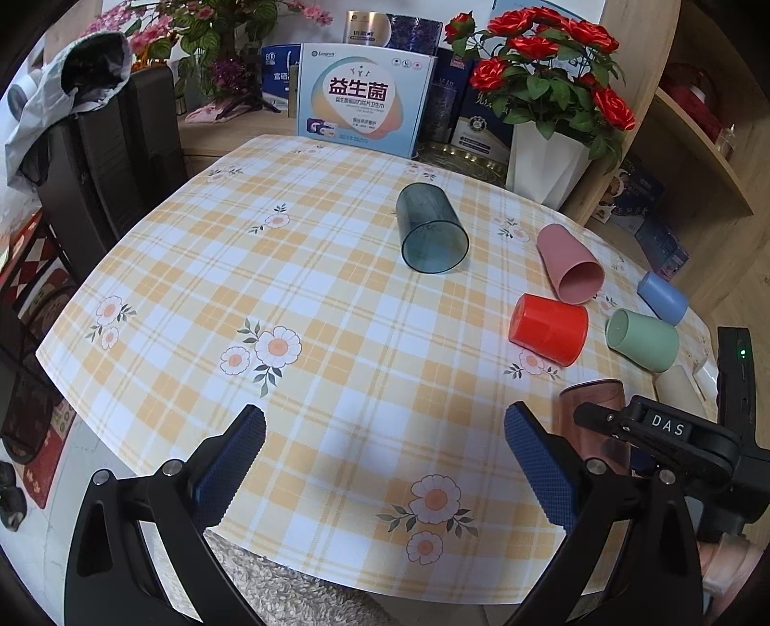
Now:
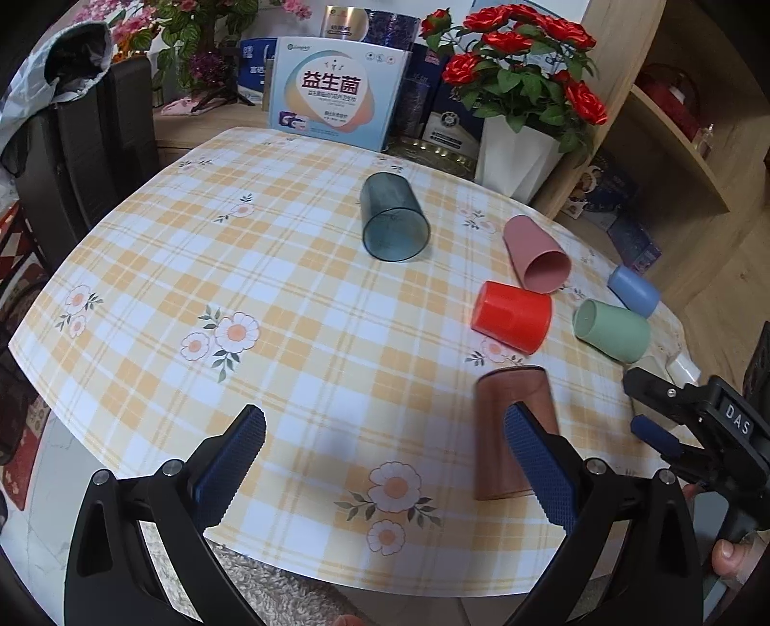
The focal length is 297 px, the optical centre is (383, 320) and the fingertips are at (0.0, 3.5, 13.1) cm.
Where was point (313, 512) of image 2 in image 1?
[354, 524]
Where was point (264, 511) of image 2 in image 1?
[306, 524]
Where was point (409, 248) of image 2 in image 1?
[447, 259]
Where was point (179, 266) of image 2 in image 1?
[215, 278]
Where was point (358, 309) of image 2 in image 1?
[399, 322]
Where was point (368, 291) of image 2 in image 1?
[408, 303]
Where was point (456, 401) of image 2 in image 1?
[495, 413]
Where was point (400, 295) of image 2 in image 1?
[439, 307]
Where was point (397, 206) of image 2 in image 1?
[437, 219]
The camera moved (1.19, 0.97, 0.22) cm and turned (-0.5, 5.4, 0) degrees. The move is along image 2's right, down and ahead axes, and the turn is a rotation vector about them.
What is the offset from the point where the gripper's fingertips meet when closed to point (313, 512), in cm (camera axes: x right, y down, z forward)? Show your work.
Match in image 1: (354, 524)
Lens distortion: too large to triangulate
Depth ≈ 16.4 cm
Right of the camera ≈ -4.7 cm
Down from the camera ≈ 12.8 cm
Offset = (right, down, depth) - fingertips = (-4.7, 12.8, 16.4) - (0.0, 3.5, 13.1) = (-4.7, 9.3, 3.3) cm
Would the fingertips close on that exact spot? no
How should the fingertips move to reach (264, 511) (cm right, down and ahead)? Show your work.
Match in image 1: (306, 524)
Lens distortion: too large to triangulate
Depth ≈ 15.6 cm
Right of the camera ≈ -7.9 cm
Down from the camera ≈ 12.7 cm
Offset = (right, down, depth) - fingertips = (-7.9, 12.7, 15.6) - (0.0, 3.5, 13.1) = (-7.9, 9.2, 2.5) cm
Would the fingertips close on that exact spot? no
